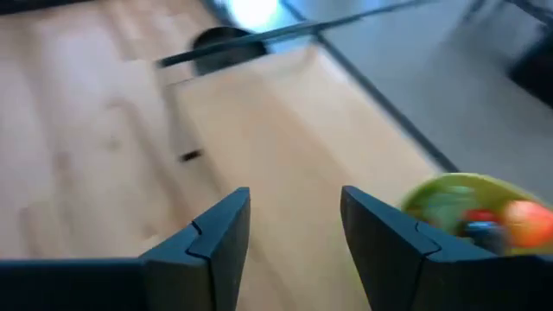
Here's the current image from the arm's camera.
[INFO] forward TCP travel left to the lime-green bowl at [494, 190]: 8 centimeters
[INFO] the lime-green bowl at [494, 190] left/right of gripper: right
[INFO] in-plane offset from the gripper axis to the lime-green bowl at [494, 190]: right 14 centimeters, then down 4 centimeters
